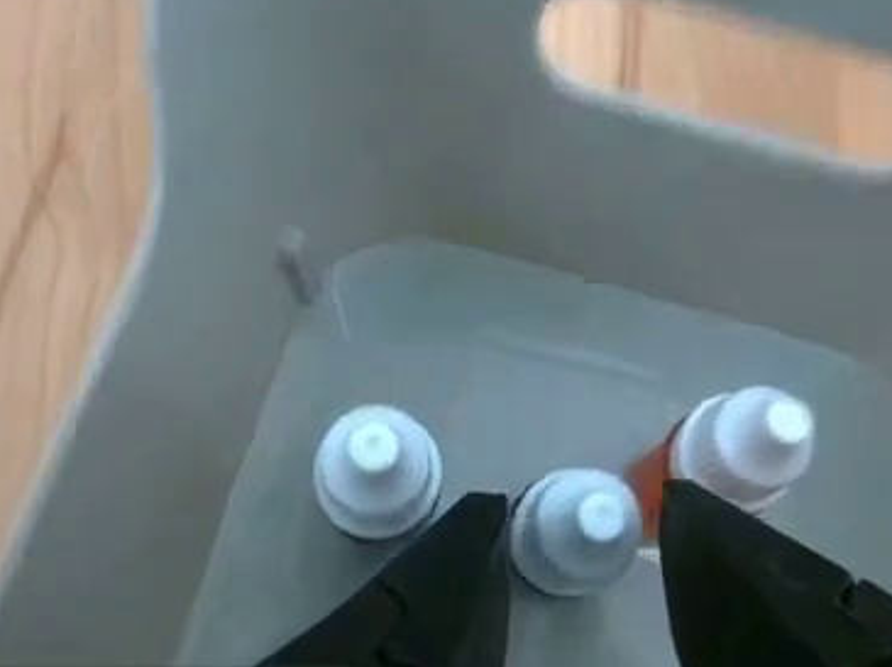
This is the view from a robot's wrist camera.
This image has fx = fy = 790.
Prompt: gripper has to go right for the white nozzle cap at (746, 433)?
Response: Yes.

